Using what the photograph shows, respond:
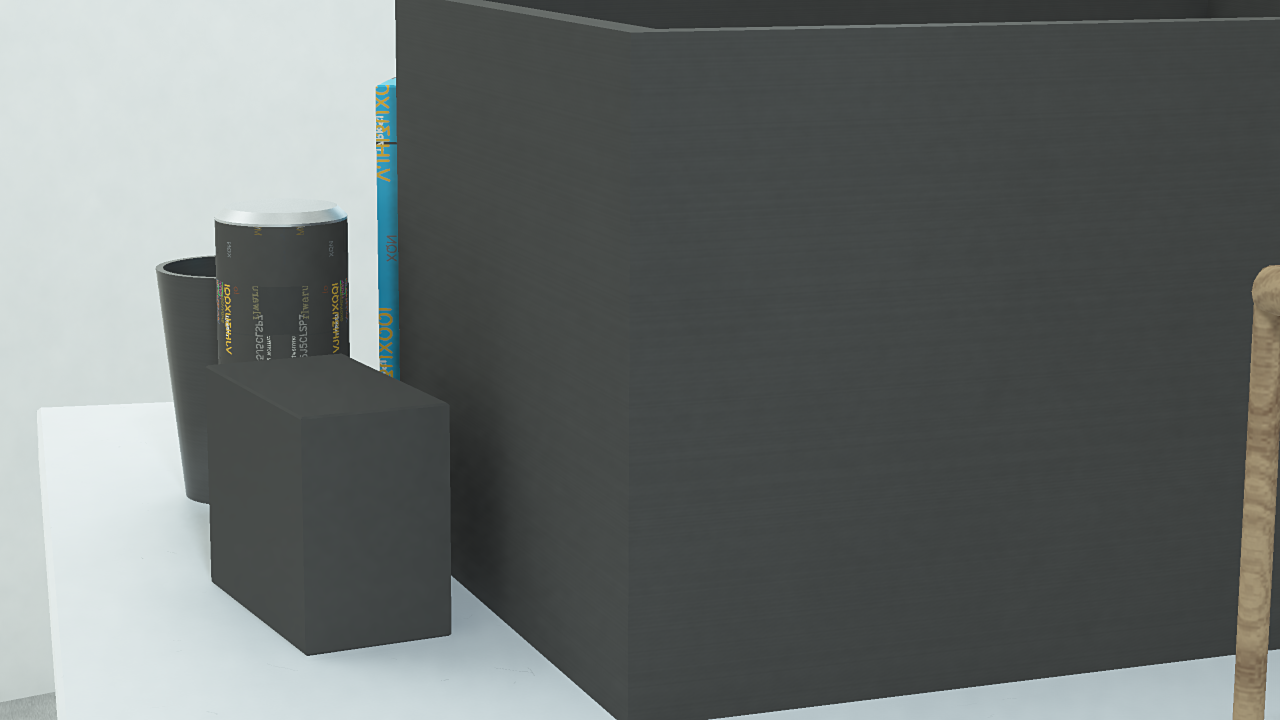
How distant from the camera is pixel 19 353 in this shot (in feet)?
10.935

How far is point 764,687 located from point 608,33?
0.216 metres

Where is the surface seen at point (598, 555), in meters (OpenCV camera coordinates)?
(-0.013, 0.063, 0.828)

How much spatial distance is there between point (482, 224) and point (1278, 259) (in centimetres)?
27.9

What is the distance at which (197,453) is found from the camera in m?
1.091

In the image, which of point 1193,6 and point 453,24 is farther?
point 1193,6

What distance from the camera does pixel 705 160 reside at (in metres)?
0.787

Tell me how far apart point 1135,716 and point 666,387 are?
18.8 cm

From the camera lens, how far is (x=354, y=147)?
11.737ft

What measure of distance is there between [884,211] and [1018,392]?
8.0 cm

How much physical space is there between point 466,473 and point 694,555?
0.172 meters

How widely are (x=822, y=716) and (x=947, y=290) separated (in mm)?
143

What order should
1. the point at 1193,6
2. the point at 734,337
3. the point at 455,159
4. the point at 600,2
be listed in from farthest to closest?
the point at 1193,6
the point at 600,2
the point at 455,159
the point at 734,337

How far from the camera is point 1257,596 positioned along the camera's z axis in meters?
0.625

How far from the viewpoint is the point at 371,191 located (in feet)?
11.827

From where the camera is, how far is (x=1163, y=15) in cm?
112.2

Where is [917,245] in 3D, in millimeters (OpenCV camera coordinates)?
(89, -37, 819)

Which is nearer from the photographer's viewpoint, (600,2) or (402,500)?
(402,500)

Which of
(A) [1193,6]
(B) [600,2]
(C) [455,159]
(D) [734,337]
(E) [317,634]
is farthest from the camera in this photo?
(A) [1193,6]

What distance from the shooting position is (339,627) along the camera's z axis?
2.918 feet

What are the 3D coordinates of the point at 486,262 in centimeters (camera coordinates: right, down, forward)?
(-5.5, -3.5, 92.0)

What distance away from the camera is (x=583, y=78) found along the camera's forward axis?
0.813m
